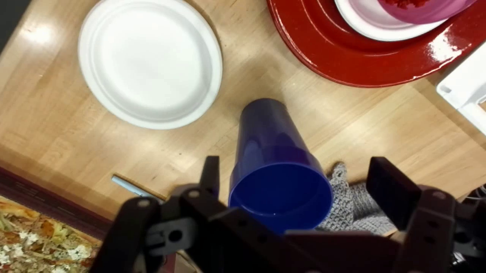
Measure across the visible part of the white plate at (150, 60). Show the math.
Actual span ≈ 15.2 cm
Opposite edges: (80, 64), (221, 64)
Span in the image = 221 - 80 = 141 px
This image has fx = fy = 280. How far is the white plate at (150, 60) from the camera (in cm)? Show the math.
Depth = focal length · actual span / span in the image = 280 · 15.2 / 141 = 30.2 cm
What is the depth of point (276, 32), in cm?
30.5
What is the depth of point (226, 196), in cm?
43.0
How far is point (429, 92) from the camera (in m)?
0.345
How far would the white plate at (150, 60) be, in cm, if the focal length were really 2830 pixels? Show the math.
Depth = focal length · actual span / span in the image = 2830 · 15.2 / 141 = 305.1 cm
